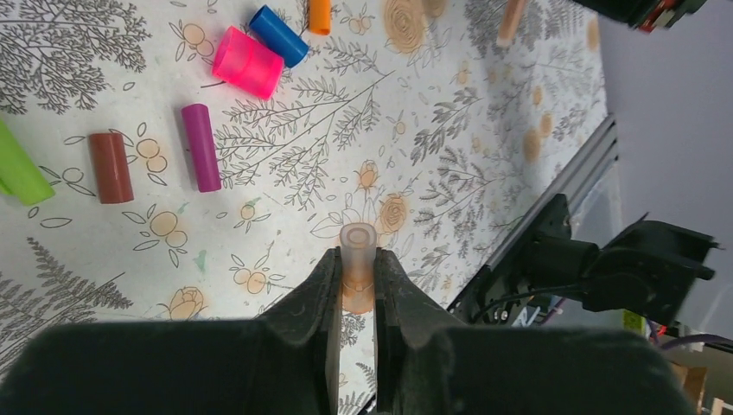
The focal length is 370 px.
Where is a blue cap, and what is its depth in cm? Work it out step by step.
Location: (278, 36)
Edge pixels: (268, 47), (288, 27)
Apparent size = sqrt((288 - 268)^2 + (47 - 27)^2) = 28 px
Real size ≈ 1.5 cm
Distance from the camera = focal length * real size / apparent size = 370 * 1.5 / 28 = 19.8 cm
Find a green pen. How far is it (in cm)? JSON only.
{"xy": [23, 183], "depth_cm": 14.1}
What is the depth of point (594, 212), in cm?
55.3
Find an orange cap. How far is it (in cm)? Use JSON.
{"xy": [319, 25], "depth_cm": 21.9}
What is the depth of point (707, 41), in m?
0.461
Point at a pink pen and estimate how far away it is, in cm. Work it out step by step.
Location: (194, 112)
Edge pixels: (193, 105), (212, 190)
Apparent size = sqrt((212 - 193)^2 + (190 - 105)^2) = 87 px
Real size ≈ 4.1 cm
Distance from the camera = focal length * real size / apparent size = 370 * 4.1 / 87 = 17.4 cm
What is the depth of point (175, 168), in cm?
18.3
